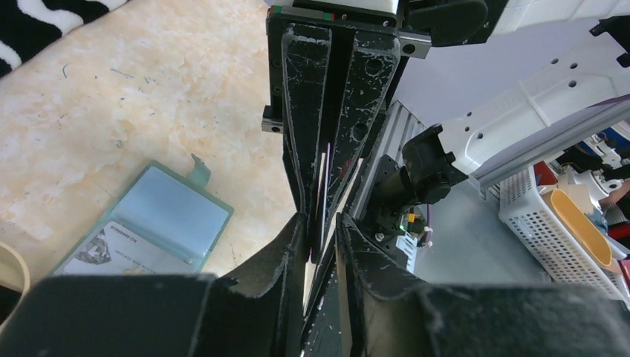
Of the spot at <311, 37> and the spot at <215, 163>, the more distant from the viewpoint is the spot at <215, 163>.
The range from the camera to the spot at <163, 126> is 15 inches.
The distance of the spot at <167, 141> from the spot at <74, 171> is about 4 inches.
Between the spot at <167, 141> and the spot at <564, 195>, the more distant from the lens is the spot at <564, 195>.
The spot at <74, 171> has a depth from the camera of 12 inches.
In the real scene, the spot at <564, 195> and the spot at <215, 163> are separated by 32 inches, point to point.
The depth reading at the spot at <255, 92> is 20 inches.
